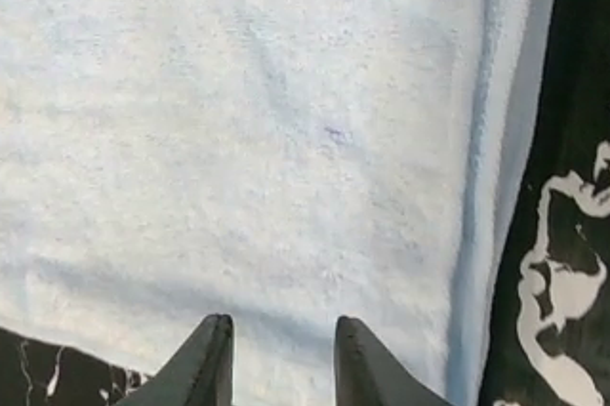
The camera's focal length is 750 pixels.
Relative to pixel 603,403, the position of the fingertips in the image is higher.
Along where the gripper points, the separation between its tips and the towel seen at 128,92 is 121 millimetres.
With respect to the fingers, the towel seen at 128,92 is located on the left.
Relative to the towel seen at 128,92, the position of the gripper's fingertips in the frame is lower.
